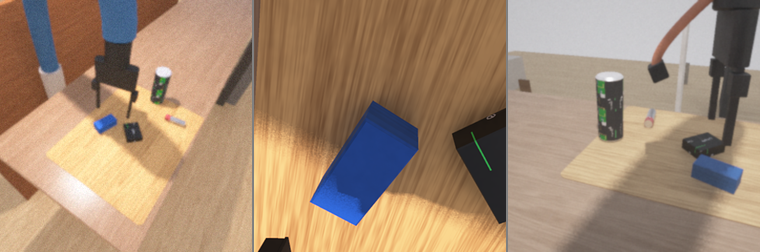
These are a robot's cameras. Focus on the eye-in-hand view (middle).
Tell me how far into the scene the spot at pixel (295,129) sits, measured from the camera. Use centimetres. Number only.
Answer:
18
What's the distance to the spot at pixel (272,212) from the camera position, in centimetres? Number only.
Answer:
22
Estimate how far from the lens the block at (366,164) is. Use centimetres. Number only.
Answer:
15
